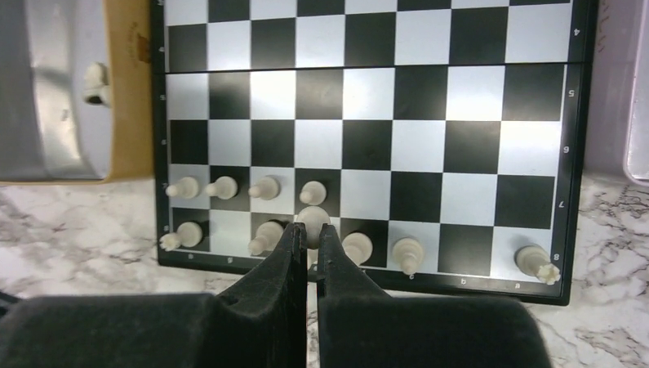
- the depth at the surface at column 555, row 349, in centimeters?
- about 23 cm
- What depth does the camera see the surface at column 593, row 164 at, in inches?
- about 8 in
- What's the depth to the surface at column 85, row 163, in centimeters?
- about 29 cm
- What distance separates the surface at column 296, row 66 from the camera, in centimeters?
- about 23 cm
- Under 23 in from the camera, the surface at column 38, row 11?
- yes
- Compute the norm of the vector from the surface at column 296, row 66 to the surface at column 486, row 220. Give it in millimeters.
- about 152 mm
